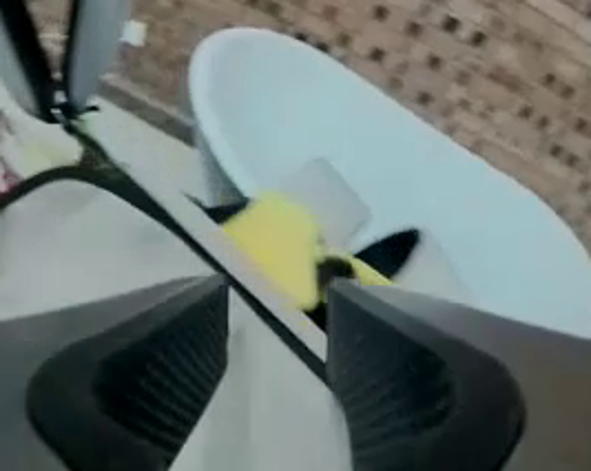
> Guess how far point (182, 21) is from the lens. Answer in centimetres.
91.4 centimetres
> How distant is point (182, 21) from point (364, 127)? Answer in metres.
0.709 metres
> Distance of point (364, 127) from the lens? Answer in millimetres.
941 millimetres
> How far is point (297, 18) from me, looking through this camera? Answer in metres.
0.826 metres
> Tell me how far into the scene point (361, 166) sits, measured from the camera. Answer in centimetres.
96.9 centimetres
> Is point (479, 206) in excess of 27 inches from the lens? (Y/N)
Y
